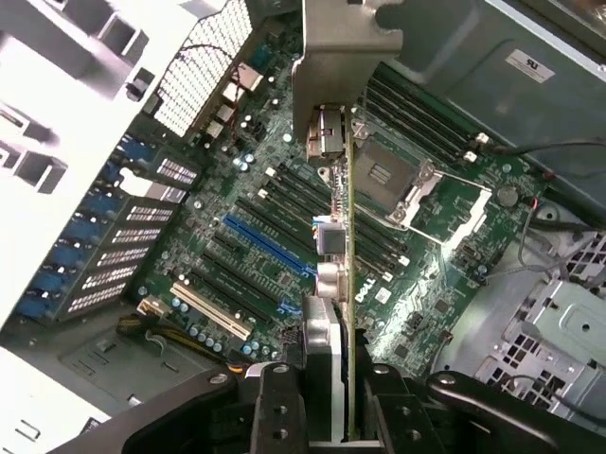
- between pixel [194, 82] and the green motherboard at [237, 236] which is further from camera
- the green motherboard at [237, 236]
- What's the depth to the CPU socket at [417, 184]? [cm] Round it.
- 36 cm
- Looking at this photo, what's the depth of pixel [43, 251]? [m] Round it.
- 0.21 m
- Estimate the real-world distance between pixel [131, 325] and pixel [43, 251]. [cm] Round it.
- 11 cm
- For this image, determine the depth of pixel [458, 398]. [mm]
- 95 mm
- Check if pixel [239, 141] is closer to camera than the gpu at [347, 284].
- no
